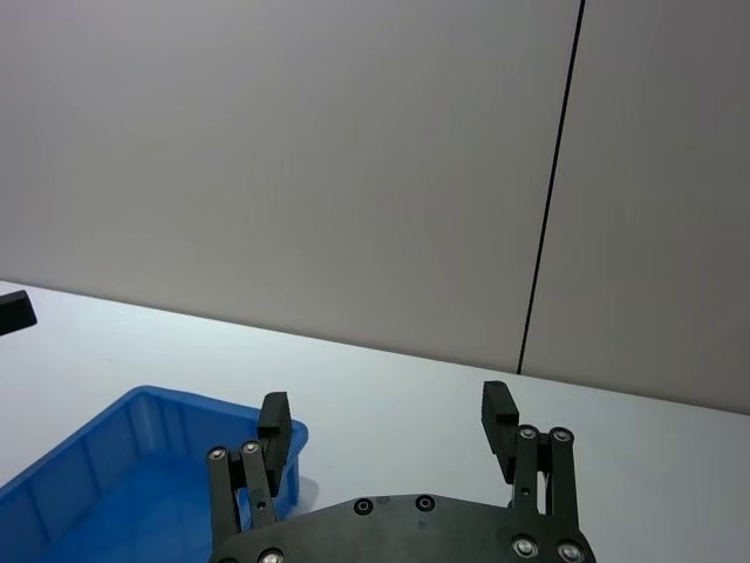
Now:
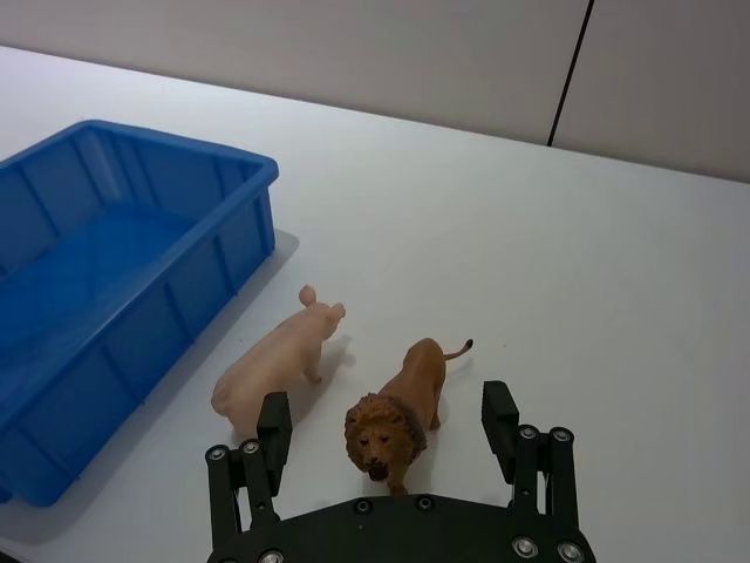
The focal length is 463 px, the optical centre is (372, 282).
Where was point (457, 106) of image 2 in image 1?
[440, 341]
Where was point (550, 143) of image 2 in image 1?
[519, 371]
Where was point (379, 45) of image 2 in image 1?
[373, 296]
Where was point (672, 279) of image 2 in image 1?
[645, 509]
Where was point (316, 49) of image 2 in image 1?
[320, 298]
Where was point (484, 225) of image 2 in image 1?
[478, 461]
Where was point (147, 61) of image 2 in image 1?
[169, 301]
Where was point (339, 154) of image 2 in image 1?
[344, 390]
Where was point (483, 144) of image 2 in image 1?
[465, 375]
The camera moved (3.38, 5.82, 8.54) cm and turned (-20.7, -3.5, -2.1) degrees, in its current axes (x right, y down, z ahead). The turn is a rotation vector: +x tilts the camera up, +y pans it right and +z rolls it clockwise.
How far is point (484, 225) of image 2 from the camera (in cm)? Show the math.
In image 1: (478, 461)
Lens distortion: small
With the camera's turn undone = (478, 461) rotated by (20.7, 3.5, 2.1) degrees = (497, 291)
Parallax in y = 291 - 225 = 66 px
Pixels from centre = 291 - 282 = 9 px
Depth = (focal length × move down - pixels from centre × move ahead) / parallax = (463 × 5.82 - 9 × 8.54) / 66 = (2694.66 - 76.86) / 66 = 2617.8 / 66 = 39.7 cm
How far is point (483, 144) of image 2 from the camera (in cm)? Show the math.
In image 1: (465, 375)
Lens distortion: small
With the camera's turn undone = (465, 375) rotated by (20.7, 3.5, 2.1) degrees = (494, 210)
Parallax in y = 210 - 144 = 66 px
Pixels from centre = 210 - 282 = -72 px
Depth = (focal length × move down - pixels from centre × move ahead) / parallax = (463 × 5.82 - (-72) × 8.54) / 66 = (2694.66 - (-614.88)) / 66 = 3309.54 / 66 = 50.1 cm
